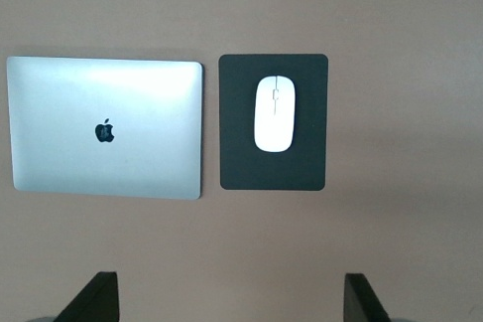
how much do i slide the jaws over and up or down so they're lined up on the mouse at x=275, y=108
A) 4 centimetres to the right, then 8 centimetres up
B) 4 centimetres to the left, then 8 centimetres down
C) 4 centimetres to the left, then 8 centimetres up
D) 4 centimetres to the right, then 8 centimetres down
A
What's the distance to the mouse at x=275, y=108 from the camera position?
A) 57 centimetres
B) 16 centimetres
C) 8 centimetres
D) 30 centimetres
A
